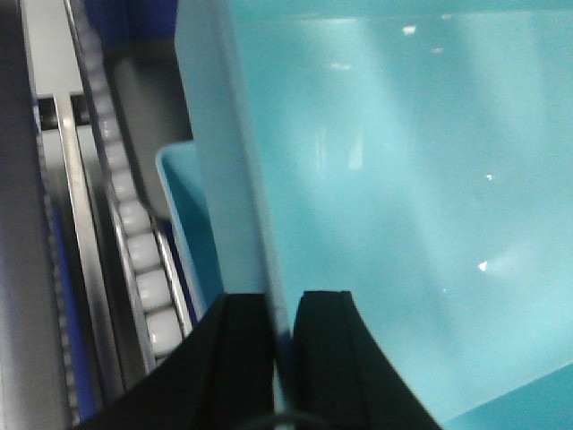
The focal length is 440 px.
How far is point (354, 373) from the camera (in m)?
0.078
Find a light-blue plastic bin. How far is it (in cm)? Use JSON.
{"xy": [403, 179], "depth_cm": 23.3}
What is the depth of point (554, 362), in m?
0.259
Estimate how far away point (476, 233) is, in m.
0.246
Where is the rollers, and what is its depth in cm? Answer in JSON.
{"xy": [144, 260], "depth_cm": 38.4}
